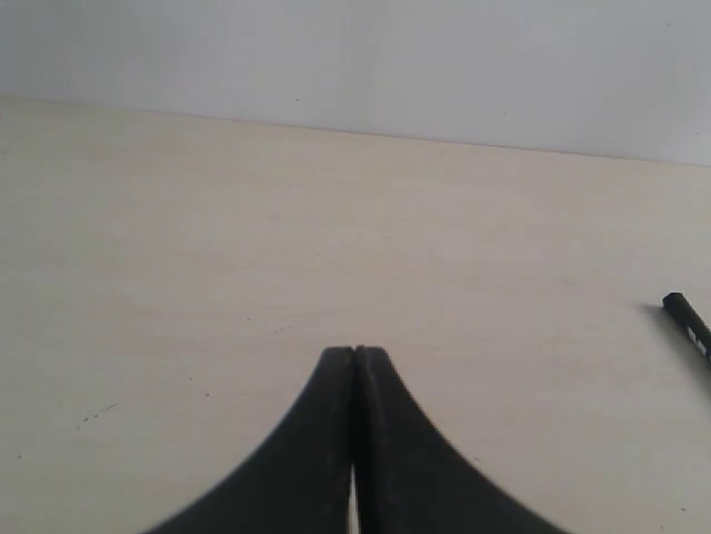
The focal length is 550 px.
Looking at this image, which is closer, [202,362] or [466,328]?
[202,362]

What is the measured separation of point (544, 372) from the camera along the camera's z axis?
1.207 ft

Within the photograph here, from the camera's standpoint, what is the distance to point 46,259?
1.371 ft

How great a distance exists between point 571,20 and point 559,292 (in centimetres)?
32.9

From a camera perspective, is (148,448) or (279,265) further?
(279,265)

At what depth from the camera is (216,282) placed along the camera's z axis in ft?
1.358

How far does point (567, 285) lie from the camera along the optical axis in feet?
1.484

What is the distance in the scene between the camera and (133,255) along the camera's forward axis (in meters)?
0.431

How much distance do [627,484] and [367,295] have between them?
202mm

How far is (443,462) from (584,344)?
0.357 metres

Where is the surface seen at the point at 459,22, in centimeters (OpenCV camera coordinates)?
(11.6, -24.0, 60.2)

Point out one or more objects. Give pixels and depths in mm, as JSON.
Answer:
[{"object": "marker", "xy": [689, 323], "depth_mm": 414}]

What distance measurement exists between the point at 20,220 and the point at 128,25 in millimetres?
270

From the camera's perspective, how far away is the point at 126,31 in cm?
61.3

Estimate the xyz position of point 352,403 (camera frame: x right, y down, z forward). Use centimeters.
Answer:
(0.0, 2.8, 9.5)

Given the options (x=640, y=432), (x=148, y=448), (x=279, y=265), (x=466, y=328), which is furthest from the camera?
(x=279, y=265)

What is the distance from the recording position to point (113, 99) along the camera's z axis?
662 mm

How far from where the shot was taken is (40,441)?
29.3 cm
